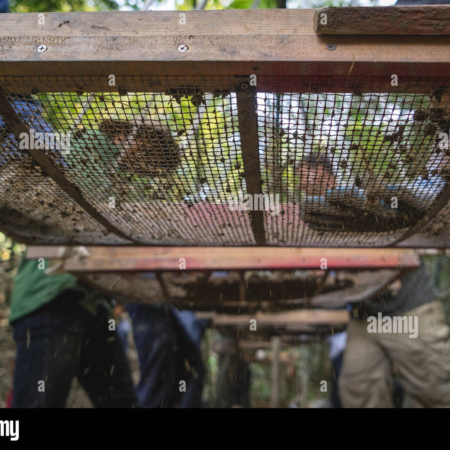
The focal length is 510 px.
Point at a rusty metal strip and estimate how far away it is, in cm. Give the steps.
Pixel: (251, 150)
Opposite edges: (243, 76), (259, 244)
Size in the image = √((259 − 243)² + (244 − 76)²) = 169 px
True size ≈ 33.5 cm
Depth = focal length × true size ÷ size in the image = 510 × 33.5 ÷ 169 = 101.1 cm
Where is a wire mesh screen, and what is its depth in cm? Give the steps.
Pixel: (245, 288)
Opposite edges: (83, 278), (398, 276)
Size in the image = √((398 − 83)² + (278 − 276)²) = 315 px
True size ≈ 105.4 cm
Depth = focal length × true size ÷ size in the image = 510 × 105.4 ÷ 315 = 170.6 cm
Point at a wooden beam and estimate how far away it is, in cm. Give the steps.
Pixel: (229, 258)
Opposite edges: (27, 255), (418, 258)
Size in the image = √((418 − 27)² + (258 − 255)²) = 391 px
True size ≈ 115.3 cm
Depth = focal length × true size ÷ size in the image = 510 × 115.3 ÷ 391 = 150.4 cm
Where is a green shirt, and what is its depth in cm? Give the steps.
Pixel: (44, 289)
Opposite edges: (13, 289), (99, 295)
Size in the image = √((99 − 13)² + (295 − 289)²) = 86 px
True size ≈ 28.0 cm
Depth = focal length × true size ÷ size in the image = 510 × 28.0 ÷ 86 = 166.0 cm
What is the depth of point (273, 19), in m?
0.937
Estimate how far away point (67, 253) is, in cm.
154.1
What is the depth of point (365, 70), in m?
0.911
